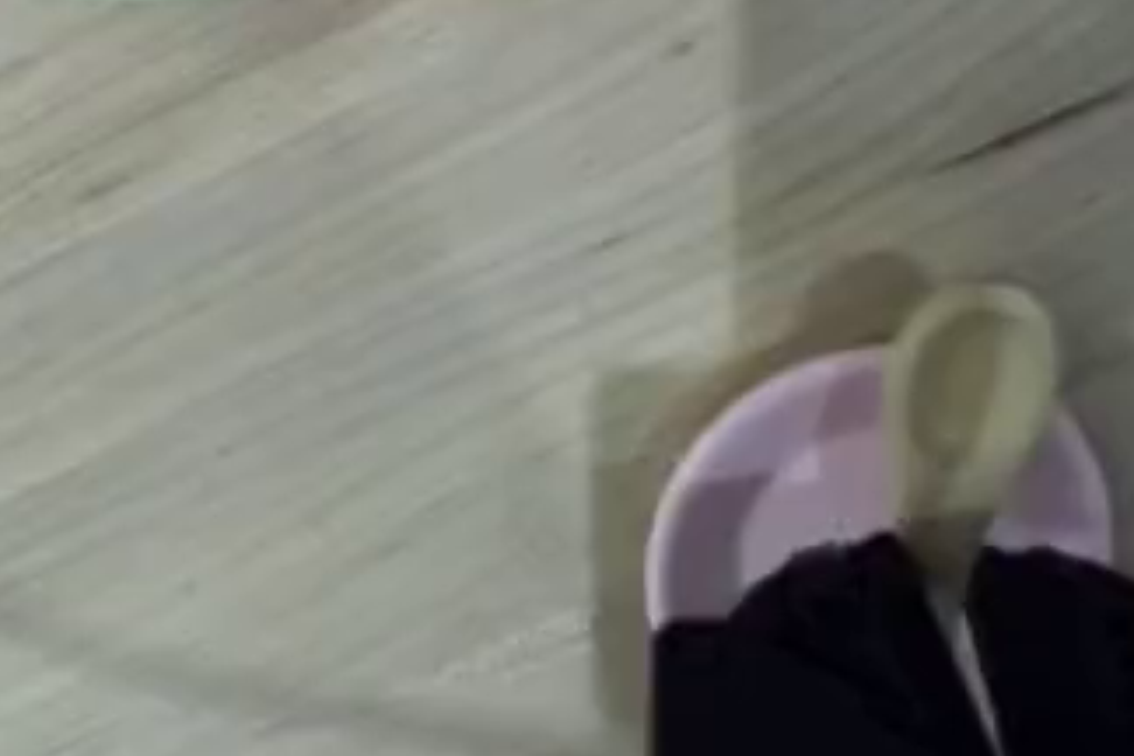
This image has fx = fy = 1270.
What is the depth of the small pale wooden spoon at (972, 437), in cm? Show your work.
Real span ~ 2.4 cm
Endpoints: (890, 437), (1041, 437)
Apparent span = 1041 - 890 = 151 px
Distance from the camera = focal length * real span / apparent span = 1270 * 2.4 / 151 = 20.2 cm
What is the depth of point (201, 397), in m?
0.21
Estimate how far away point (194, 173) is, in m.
0.20
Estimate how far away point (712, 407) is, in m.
0.22
